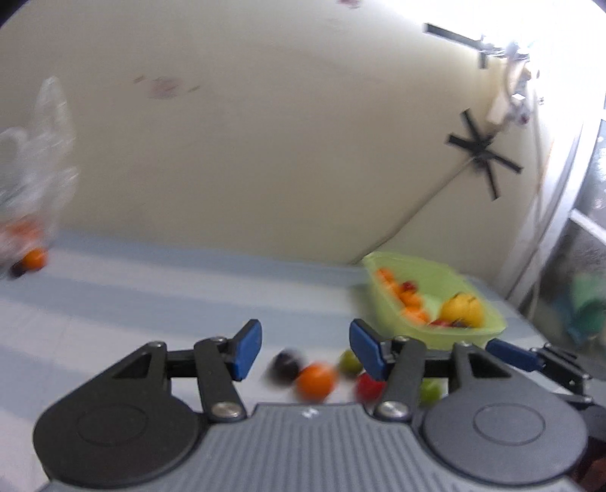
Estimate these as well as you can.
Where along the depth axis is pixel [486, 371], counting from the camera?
7.2 centimetres
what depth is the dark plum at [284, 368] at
21.3 centimetres
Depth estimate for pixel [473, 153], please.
39.1 centimetres
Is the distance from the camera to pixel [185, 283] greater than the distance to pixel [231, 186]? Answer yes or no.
No
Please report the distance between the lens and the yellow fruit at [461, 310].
30.4 centimetres
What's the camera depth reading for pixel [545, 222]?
47.9 centimetres
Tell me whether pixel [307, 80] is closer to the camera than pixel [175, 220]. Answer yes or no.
Yes
